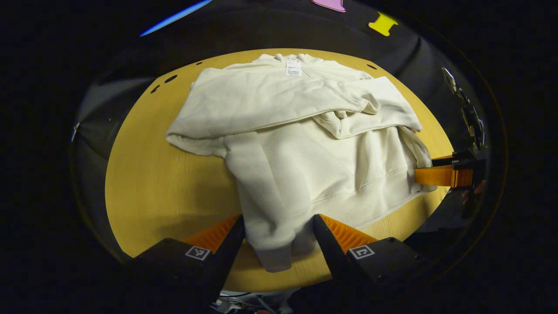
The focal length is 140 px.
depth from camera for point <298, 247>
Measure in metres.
~0.131 m
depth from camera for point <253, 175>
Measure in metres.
~0.153 m
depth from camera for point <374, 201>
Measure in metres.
~0.148 m
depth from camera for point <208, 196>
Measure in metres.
~0.156 m
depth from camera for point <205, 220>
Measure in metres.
~0.142 m
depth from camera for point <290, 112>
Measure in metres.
~0.182 m
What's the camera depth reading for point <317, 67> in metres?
~0.309 m
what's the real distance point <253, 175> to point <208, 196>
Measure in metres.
~0.070 m
